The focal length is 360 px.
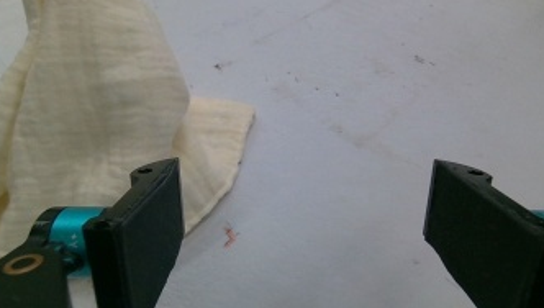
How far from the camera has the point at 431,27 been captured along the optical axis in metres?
0.293

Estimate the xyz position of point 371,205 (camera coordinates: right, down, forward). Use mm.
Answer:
(51, 27, 181)

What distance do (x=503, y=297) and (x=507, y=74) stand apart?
0.755 feet

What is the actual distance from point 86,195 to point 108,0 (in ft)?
0.281

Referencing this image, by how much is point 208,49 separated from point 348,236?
0.596ft

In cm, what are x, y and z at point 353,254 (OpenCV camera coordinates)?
(3.8, 4.7, 16.4)

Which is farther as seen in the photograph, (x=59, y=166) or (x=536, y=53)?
(x=536, y=53)

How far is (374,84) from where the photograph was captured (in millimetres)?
245

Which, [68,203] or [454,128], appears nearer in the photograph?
[68,203]

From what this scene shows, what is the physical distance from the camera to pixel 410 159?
0.201 m

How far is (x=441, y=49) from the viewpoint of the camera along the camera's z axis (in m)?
0.270

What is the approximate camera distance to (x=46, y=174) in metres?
0.154

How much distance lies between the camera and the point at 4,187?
161 millimetres

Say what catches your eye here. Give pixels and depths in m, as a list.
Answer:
- cloth (71, 115): 0.151 m

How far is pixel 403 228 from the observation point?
0.567 feet

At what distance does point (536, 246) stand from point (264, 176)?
14.1cm

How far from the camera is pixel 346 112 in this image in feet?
0.746

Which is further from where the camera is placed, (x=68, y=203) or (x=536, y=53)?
(x=536, y=53)
